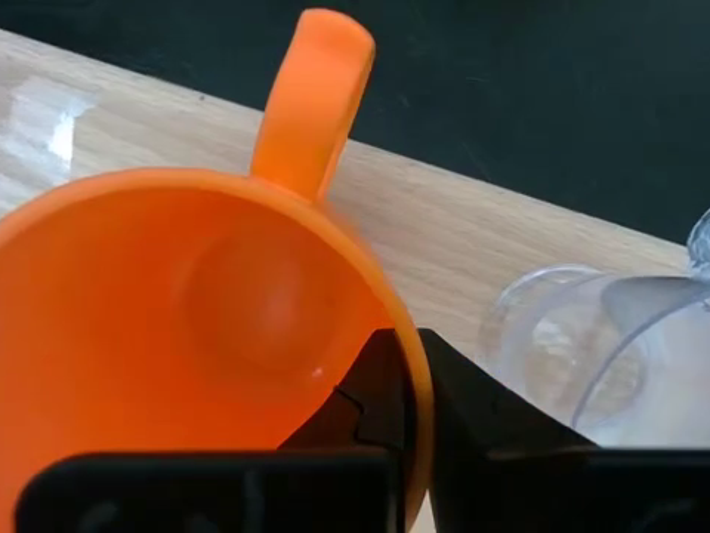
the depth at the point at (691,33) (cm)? Roughly 20 cm from the viewpoint.
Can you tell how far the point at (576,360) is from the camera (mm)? That's 168 mm.
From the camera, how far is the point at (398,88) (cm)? The depth is 20 cm.
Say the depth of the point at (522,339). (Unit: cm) Approximately 17 cm.
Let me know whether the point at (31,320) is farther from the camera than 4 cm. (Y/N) Y
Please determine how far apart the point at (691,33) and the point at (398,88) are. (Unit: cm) Looks like 13 cm.
